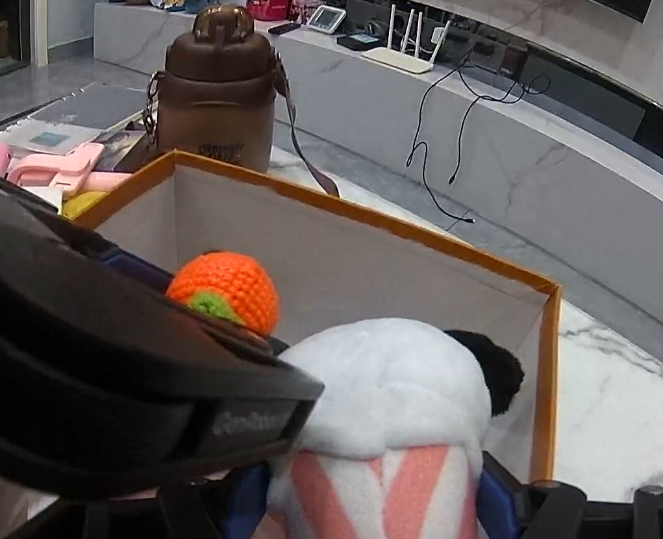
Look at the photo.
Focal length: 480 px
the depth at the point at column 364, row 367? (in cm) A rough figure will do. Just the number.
12

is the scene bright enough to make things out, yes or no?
yes

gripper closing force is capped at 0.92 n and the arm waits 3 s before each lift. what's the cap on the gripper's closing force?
the closing force is capped at 0.92 n.

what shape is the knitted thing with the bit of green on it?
it's round, like a small ball.

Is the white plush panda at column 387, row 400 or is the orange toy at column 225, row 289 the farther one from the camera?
orange toy

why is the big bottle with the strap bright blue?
it's not blue, it's brown

